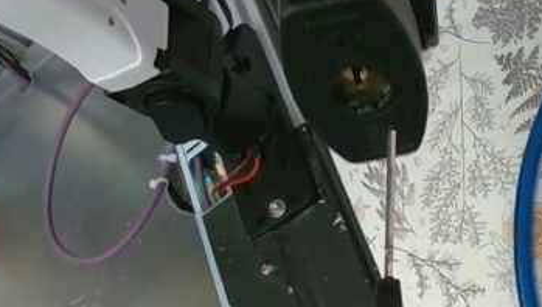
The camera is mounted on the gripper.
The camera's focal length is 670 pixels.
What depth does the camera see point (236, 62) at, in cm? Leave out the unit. 62.0
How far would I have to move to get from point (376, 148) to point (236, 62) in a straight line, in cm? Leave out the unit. 46.1
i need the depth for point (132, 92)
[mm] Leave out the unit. 486
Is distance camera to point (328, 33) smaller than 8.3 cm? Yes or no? no
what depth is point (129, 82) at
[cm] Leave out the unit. 47.7
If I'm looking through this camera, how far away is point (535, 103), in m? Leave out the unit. 0.453
